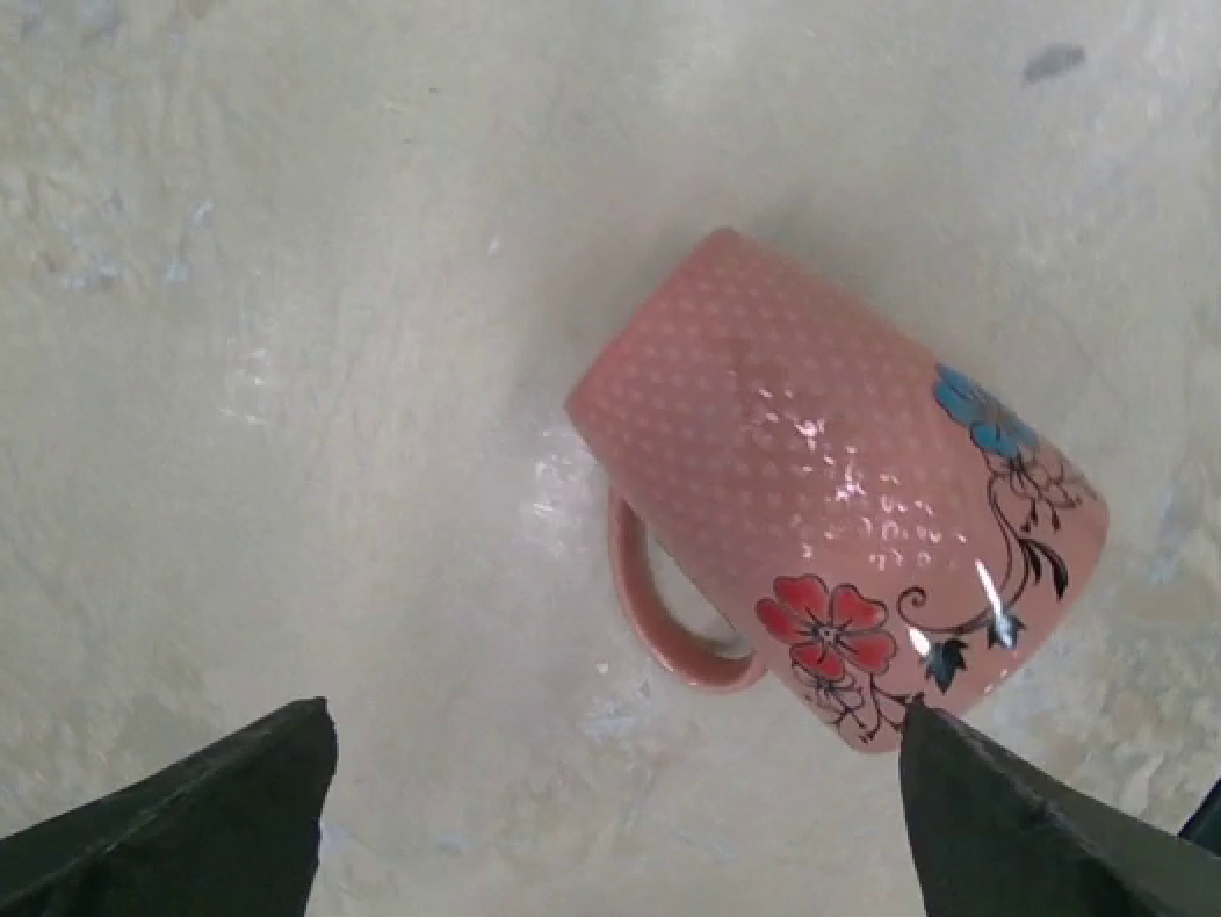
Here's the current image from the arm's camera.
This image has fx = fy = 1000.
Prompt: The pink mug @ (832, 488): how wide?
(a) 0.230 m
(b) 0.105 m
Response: b

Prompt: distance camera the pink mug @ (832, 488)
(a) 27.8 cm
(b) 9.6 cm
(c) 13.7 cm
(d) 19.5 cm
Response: d

